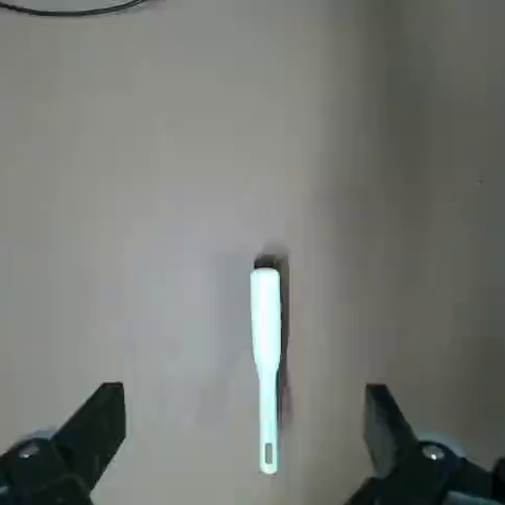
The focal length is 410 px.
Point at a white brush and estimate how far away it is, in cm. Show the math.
Position in the image: (265, 297)
Endpoints: (265, 268), (265, 472)
Apparent span = 472 - 268 = 204 px
Actual span ≈ 27.7 cm
Depth = focal length * actual span / apparent span = 410 * 27.7 / 204 = 55.7 cm
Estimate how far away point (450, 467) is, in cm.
9.3
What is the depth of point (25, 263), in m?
0.598
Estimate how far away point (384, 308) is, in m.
0.591
